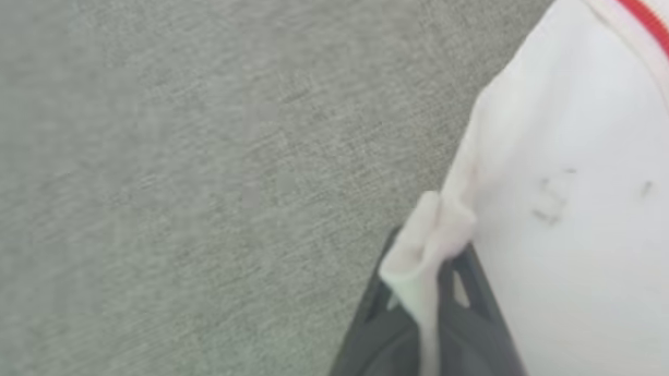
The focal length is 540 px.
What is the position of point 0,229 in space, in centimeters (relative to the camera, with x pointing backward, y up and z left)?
(-18.3, -1.3, 10.0)

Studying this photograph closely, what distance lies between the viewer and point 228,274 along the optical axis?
15.5cm

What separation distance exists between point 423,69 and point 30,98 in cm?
13.2

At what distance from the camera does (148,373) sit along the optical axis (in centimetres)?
15.3

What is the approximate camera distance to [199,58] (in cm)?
18.3

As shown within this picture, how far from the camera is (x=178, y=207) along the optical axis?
0.166m

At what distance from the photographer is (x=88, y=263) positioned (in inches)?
6.66

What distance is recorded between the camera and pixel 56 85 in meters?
0.197

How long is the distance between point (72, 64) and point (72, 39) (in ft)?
0.036

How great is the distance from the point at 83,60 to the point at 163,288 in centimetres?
8.8

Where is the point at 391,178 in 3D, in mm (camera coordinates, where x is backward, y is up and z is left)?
(-149, 3, -16)

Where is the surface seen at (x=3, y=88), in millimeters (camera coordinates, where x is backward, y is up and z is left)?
(-204, 34, 110)

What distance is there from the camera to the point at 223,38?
18.3cm

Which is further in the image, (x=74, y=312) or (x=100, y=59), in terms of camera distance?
(x=100, y=59)

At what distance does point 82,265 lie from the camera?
17.0cm

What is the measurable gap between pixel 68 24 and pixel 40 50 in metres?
0.013

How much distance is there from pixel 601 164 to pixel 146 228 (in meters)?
0.127

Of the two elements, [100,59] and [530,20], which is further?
[100,59]

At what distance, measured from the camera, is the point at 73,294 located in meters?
0.167
